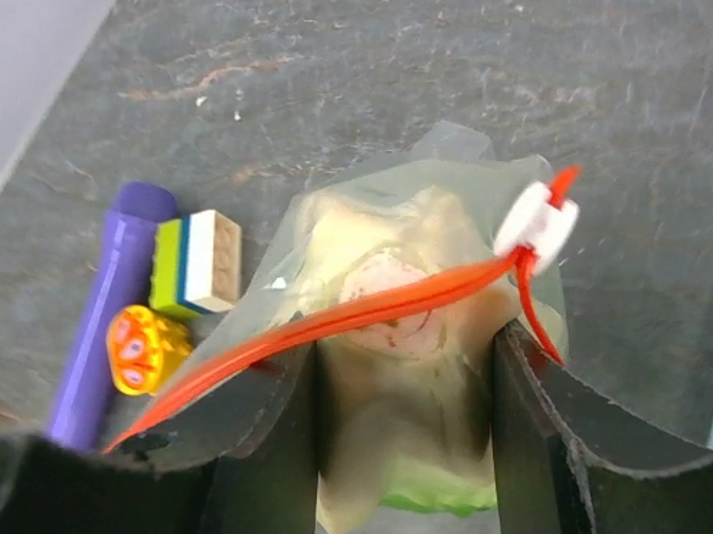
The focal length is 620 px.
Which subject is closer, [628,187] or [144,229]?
[628,187]

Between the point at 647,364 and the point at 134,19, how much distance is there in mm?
555

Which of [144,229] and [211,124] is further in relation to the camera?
[211,124]

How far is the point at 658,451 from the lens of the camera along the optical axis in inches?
2.68

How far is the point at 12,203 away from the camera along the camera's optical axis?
599mm

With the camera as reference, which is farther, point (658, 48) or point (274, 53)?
point (274, 53)

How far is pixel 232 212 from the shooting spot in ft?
1.56

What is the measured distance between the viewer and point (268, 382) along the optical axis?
0.10 m

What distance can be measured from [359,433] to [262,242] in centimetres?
33.5

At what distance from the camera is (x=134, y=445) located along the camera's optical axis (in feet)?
0.25

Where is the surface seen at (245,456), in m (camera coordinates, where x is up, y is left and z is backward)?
(-0.021, 0.012, -0.071)

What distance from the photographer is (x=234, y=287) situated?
44.1 centimetres

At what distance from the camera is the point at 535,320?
0.443 feet

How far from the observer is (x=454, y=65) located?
42.9 centimetres

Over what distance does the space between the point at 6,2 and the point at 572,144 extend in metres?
0.58

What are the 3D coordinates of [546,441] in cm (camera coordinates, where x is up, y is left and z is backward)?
(-2.1, -2.3, -7.4)

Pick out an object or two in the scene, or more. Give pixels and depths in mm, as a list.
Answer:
- zipper [359,317]: 121 mm
- cabbage [406,410]: 127 mm

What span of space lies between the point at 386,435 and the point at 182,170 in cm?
42.5
